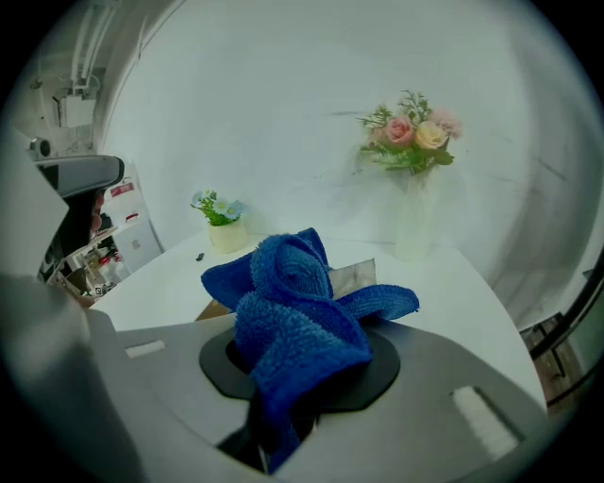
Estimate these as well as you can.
Work out how far the spot at (280, 191) is from the camera's viewpoint. Use meters.
Answer:
0.369 metres
So how far away from us is the spot at (382, 119) in this picture in meters?
Answer:
0.163 metres
what depth is the spot at (235, 157) at
Use meters.
Answer:
0.361 metres
